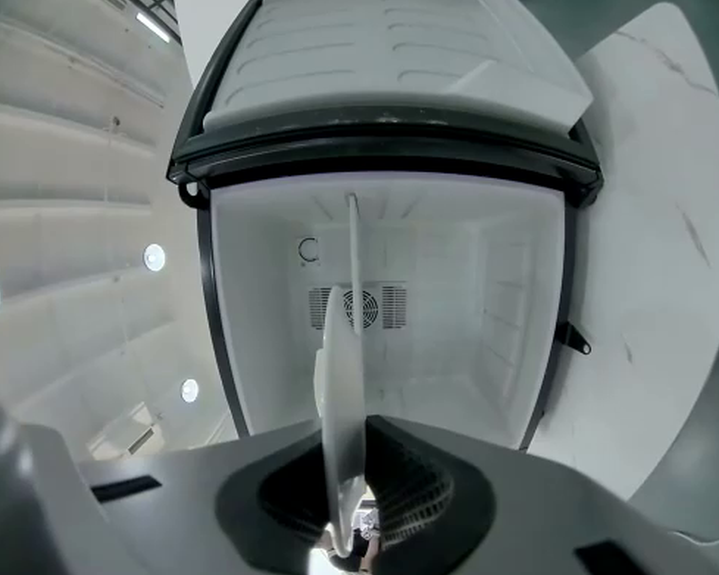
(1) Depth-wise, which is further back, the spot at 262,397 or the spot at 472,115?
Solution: the spot at 262,397
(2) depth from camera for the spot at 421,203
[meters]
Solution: 0.298 metres
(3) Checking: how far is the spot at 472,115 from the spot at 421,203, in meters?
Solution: 0.149 metres
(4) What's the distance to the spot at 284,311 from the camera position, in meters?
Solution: 0.417 metres
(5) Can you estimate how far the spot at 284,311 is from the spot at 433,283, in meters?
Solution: 0.300 metres
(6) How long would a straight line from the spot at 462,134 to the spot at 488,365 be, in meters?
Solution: 0.402 metres
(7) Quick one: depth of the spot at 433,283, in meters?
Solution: 0.435 metres
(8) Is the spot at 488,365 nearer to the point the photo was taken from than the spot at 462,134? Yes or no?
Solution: no
